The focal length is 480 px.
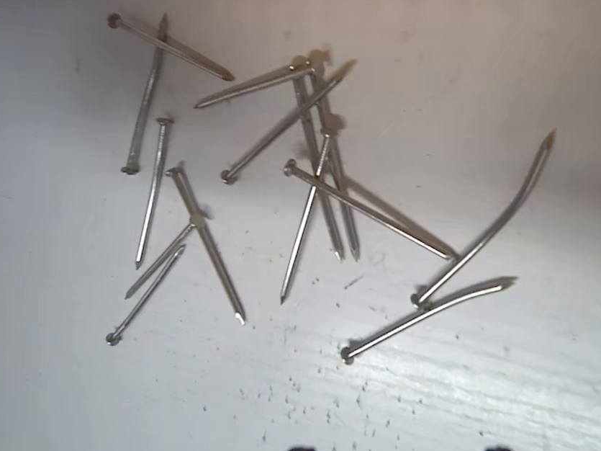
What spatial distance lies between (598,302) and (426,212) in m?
0.063

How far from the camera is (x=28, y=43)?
0.976 feet

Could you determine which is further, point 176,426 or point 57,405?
point 57,405

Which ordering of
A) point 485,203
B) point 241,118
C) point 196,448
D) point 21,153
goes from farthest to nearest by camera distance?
1. point 21,153
2. point 196,448
3. point 241,118
4. point 485,203

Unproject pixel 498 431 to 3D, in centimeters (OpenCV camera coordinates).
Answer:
(7.0, 6.7, 16.4)

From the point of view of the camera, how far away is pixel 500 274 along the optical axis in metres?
0.156

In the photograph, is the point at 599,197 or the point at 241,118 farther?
the point at 241,118

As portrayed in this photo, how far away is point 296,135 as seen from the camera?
19.8cm

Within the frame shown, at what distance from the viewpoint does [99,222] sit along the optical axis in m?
0.280

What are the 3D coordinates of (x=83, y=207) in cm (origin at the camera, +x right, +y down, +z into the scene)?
(-11.1, -1.0, 28.7)

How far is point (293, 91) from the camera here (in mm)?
196

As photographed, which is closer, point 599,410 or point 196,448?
point 599,410

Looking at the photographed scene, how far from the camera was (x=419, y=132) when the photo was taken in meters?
0.166

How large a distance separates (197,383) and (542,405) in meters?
0.162

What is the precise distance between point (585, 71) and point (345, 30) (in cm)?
8.7

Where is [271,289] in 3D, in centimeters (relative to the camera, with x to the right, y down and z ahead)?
(-1.0, 2.5, 21.6)

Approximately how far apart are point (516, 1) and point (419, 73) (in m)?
0.038

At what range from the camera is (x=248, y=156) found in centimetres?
21.0

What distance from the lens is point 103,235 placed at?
0.279 m

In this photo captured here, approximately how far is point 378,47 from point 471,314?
0.095m

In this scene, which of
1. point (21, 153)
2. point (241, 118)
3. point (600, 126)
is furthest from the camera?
point (21, 153)

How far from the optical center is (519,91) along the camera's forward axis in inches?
5.66

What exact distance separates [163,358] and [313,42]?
0.164 m
